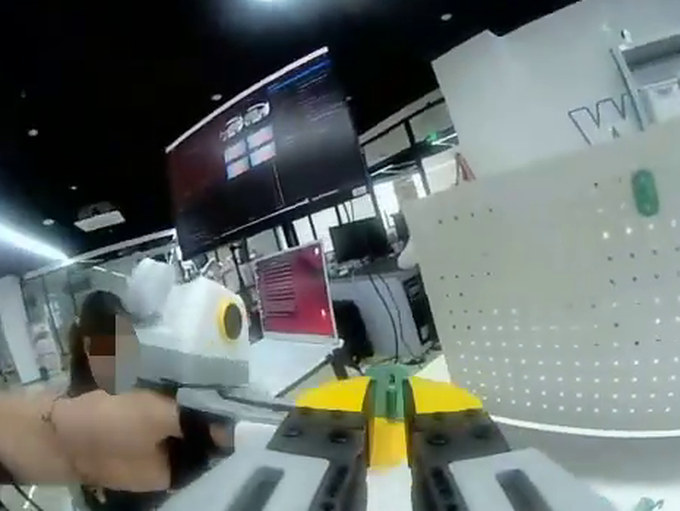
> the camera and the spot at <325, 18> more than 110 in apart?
no
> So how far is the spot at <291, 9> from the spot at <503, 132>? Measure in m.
2.093 m
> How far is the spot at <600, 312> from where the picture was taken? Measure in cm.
24.0 cm
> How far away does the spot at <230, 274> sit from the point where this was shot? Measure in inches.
183.8 in
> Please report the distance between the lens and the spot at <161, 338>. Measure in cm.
14.4 cm
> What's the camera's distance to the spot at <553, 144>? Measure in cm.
204.6 cm
